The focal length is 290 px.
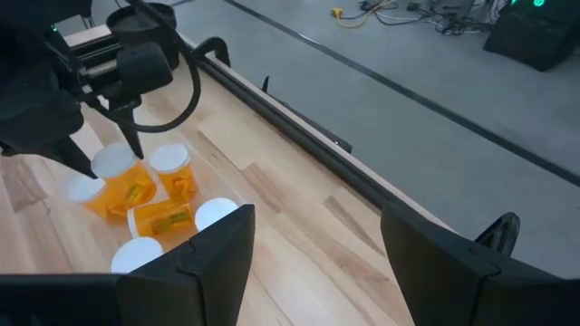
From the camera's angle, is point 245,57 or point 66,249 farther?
point 245,57

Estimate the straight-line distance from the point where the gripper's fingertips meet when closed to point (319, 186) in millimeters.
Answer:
300

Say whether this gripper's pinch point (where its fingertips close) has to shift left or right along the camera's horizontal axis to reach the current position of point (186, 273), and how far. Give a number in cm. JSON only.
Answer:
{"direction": "left", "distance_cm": 3.1}

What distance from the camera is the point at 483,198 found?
1.385 m

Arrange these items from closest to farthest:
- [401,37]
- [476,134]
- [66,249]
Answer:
[66,249], [476,134], [401,37]

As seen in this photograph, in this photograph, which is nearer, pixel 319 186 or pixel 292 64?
pixel 319 186

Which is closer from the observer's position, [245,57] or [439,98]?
[439,98]

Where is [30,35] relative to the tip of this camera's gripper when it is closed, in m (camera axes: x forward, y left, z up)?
(0.089, 0.188, 0.106)

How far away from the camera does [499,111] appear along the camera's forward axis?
1776mm

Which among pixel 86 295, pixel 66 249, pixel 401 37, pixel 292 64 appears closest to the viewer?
pixel 86 295

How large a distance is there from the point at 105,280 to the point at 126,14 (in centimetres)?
67.1

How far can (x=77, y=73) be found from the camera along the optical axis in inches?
9.48

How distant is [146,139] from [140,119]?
53mm

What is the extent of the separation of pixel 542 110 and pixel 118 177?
7.520 ft

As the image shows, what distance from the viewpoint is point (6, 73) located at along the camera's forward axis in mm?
197

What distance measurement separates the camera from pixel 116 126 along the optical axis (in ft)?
1.600

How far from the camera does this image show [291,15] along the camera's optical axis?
270.7 centimetres

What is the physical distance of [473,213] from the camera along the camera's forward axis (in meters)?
1.336

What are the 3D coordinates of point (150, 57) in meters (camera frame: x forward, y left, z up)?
(0.253, 0.121, 0.093)

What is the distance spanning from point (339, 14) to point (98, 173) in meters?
2.850

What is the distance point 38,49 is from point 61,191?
27.0cm

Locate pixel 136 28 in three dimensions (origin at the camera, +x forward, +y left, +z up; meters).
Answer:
(0.530, 0.282, 0.248)

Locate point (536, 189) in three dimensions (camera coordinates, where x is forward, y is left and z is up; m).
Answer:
(1.412, -1.191, -0.121)

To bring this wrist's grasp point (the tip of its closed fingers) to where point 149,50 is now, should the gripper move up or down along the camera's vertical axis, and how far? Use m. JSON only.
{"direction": "up", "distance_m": 0.120}

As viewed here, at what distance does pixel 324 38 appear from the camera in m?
2.419

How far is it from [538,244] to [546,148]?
651 mm

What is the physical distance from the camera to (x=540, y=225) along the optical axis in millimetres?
1295
